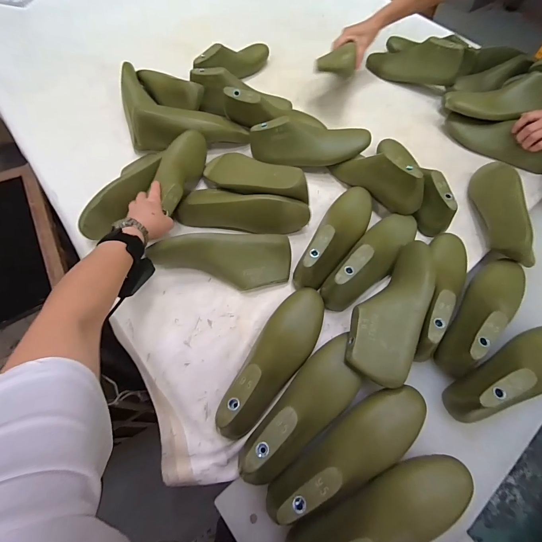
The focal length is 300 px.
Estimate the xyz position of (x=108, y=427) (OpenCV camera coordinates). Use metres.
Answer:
(-0.136, 0.131, 0.251)

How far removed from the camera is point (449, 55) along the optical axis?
0.76m

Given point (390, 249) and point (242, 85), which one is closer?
point (390, 249)

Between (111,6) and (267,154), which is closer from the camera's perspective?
(267,154)

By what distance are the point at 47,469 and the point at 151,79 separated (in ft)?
2.74

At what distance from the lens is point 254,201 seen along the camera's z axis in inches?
22.32

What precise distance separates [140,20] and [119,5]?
0.10 m

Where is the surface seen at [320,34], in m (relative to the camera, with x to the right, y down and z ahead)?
(0.159, -0.763, 0.966)

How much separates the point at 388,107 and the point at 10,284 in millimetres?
1513

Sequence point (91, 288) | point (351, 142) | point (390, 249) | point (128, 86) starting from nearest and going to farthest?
point (91, 288), point (390, 249), point (351, 142), point (128, 86)

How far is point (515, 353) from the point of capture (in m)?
0.46

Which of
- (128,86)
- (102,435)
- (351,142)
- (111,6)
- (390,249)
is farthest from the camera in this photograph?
(111,6)

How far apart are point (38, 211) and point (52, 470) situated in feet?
2.12

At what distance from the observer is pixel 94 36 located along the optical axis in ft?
3.15

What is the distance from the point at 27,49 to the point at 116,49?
0.24 meters

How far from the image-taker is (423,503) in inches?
14.70

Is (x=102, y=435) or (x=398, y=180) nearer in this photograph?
(x=102, y=435)

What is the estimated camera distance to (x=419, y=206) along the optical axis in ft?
1.92

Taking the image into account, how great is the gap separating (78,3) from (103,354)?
1170 mm

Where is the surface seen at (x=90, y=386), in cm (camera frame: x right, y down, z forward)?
(-14.9, 9.5, 24.8)

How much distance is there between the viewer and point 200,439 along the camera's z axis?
45.4 centimetres

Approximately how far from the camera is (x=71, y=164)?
67.0 cm

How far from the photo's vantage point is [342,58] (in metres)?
0.70
